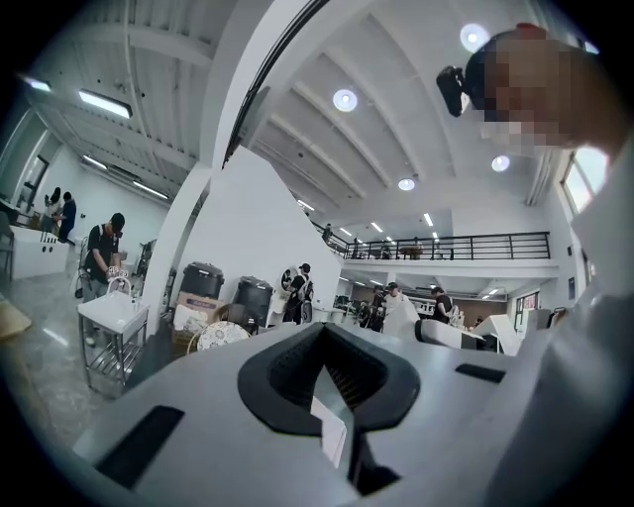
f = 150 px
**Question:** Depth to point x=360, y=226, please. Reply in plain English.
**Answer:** Relative to the camera, point x=360, y=226 sits at a depth of 828.3cm.

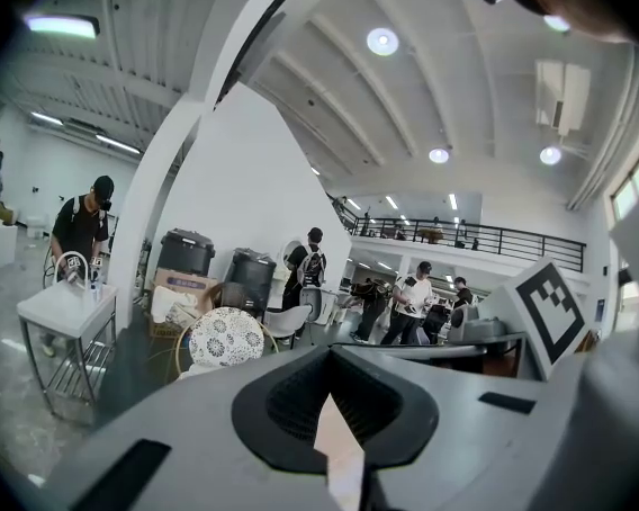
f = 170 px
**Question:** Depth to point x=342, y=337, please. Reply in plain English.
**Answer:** Relative to the camera, point x=342, y=337 sits at a depth of 314.3cm.

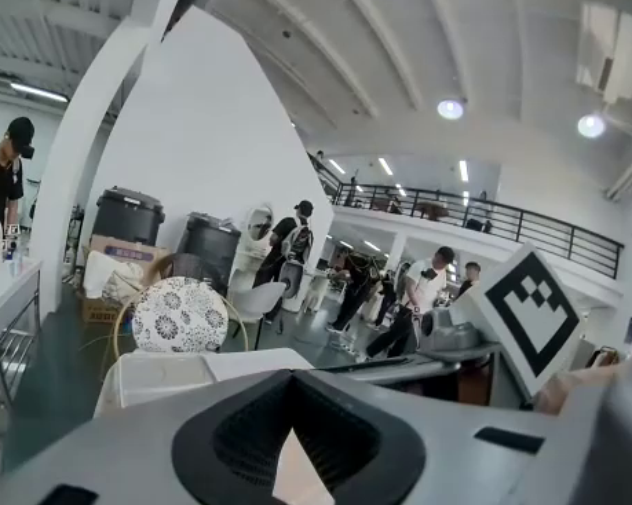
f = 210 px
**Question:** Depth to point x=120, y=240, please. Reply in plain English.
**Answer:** Relative to the camera, point x=120, y=240 sits at a depth of 111.9cm.

